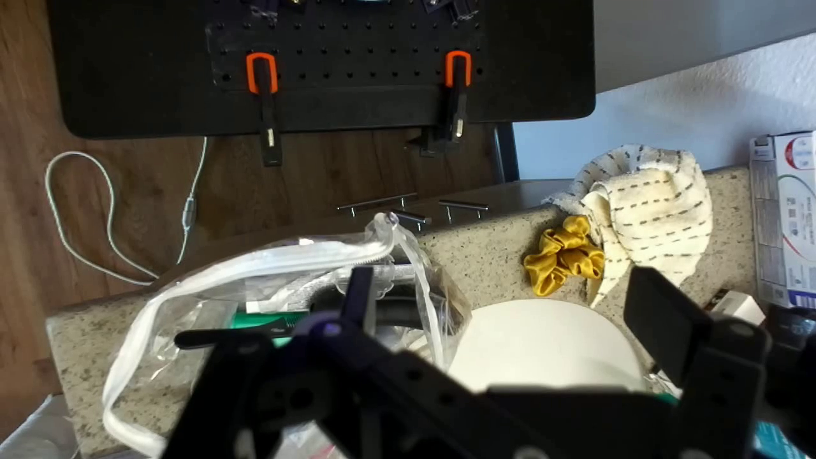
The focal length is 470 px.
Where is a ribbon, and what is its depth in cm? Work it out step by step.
Pixel: (563, 254)
Opposite edges: (524, 270), (595, 244)
Size in the image = √((595 − 524)² + (270 − 244)²) = 76 px
True size ≈ 8.8 cm
Depth = focal length × true size ÷ size in the image = 470 × 8.8 ÷ 76 = 54.4 cm
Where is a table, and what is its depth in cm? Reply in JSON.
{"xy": [488, 261], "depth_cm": 53.8}
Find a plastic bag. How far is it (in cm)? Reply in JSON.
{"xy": [280, 257], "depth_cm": 30.4}
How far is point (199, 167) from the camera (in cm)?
122.7
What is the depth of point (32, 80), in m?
1.105
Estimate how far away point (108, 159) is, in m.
1.169
